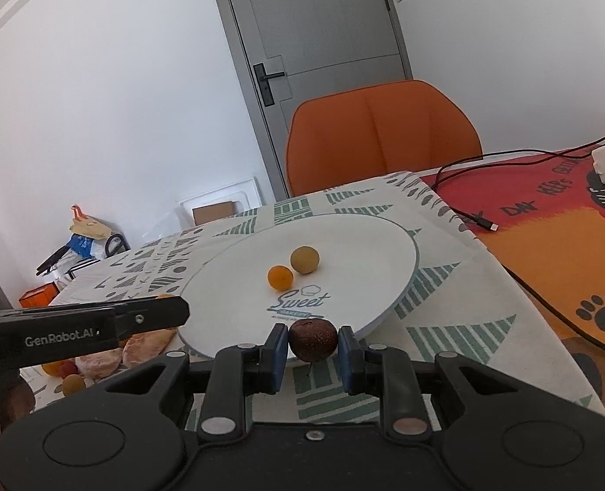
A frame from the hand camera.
In this photo, of the point at column 519, row 63 and the wrinkled brown fruit near column 313, row 339, the more distant one is the point at column 519, row 63.
Measured from the camera, the farther of the point at column 167, row 248 and the point at column 217, row 164 is the point at column 217, row 164.
The depth of the point at column 221, row 98 is 60.3 inches.
Of the two, the point at column 541, row 381 and the point at column 564, row 134, the farther is the point at column 564, row 134.
The range from the camera to the point at column 497, row 185 is 15.8 inches.
A string stretched from the wrinkled brown fruit near column 313, row 339 to the point at column 519, row 63 would measure 38.5 inches.
The point at column 167, row 248 and the point at column 497, row 185 sit about 20.6 inches from each other.
